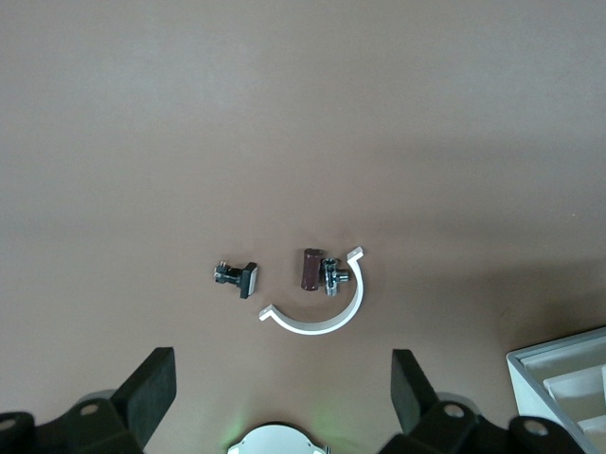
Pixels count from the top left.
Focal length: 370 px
Operator: Find the distance between the surface at column 255, row 160 and the camera. Give it in m.
Robot: 0.536m
Operator: Give the 3D distance separating the surface at column 297, row 199 and the surface at column 343, row 125. Give it in m.
Robot: 0.125m
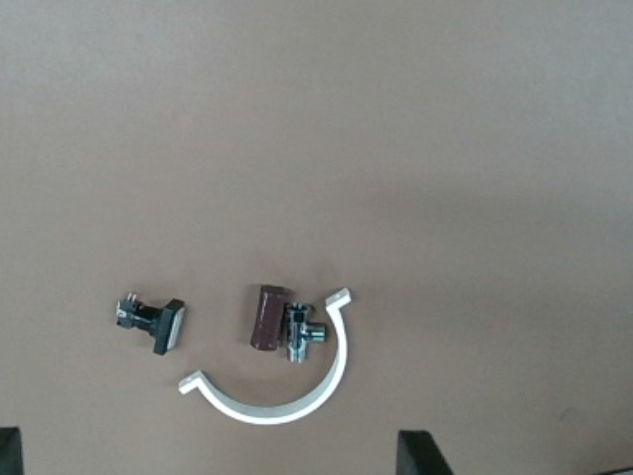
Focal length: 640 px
Operator: Find the distance between the surface at column 376, row 472 and the camera. Give it in m.
Robot: 0.698m
Operator: Give the 3D distance separating the surface at column 18, row 210 and the surface at column 548, row 184. Give it in m.
Robot: 0.524m
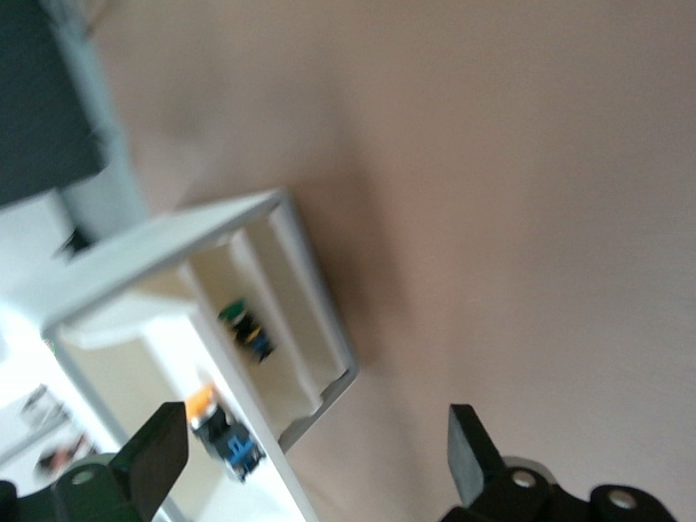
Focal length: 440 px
Operator: Find the distance between the surface at column 537, row 113 and the camera. Give it in m.
Robot: 0.311m
Operator: Give the 3D distance separating the surface at column 247, row 154 and the surface at column 537, row 113. Give it in m.
Robot: 0.358m
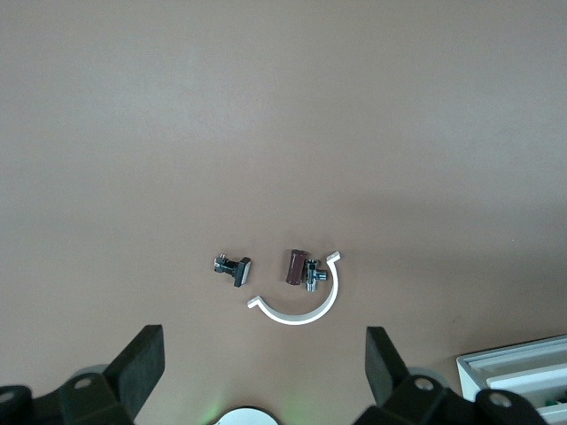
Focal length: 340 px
Operator: Find the distance between the surface at column 135, row 345 and the camera. Give it in m.
Robot: 0.130m
Operator: Give the 3D distance separating the surface at column 329, row 131 and the surface at column 332, row 145. Give it in m.
Robot: 0.025m
